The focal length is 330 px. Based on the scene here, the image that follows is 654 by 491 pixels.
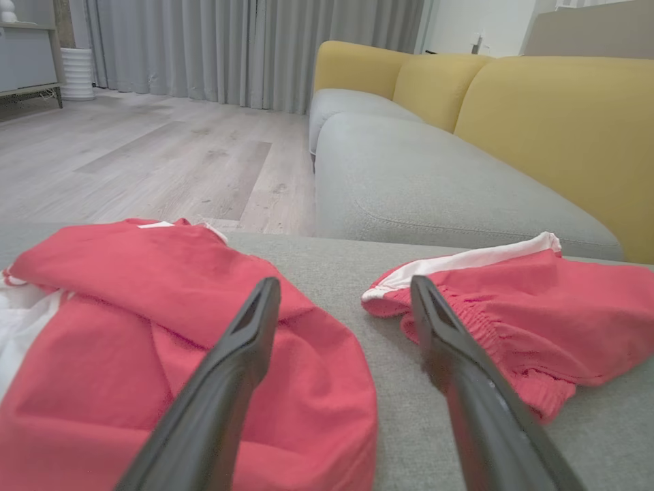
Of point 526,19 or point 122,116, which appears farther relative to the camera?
point 122,116

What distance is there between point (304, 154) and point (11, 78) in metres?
1.67

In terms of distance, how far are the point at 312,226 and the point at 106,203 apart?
712 millimetres

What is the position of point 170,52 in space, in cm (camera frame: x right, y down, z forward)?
(-142.0, -175.9, 312.2)

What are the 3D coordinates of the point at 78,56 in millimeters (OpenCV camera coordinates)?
(-1780, -1354, 2438)

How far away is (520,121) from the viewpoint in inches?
41.37

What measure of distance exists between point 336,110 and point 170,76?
2435 millimetres

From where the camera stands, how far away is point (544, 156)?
2.986 ft

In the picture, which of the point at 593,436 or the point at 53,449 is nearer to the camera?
the point at 53,449

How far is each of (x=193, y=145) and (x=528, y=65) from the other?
1656 millimetres

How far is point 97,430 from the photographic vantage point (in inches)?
4.31

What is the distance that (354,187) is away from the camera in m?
0.65

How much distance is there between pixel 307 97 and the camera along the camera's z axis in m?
3.36

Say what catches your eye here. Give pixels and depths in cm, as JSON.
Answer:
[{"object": "wooden floor", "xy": [112, 157], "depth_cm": 158.8}]

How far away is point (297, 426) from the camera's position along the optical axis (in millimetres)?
141

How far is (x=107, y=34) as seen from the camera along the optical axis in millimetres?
3001

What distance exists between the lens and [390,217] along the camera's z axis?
0.54 m

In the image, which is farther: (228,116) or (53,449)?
(228,116)
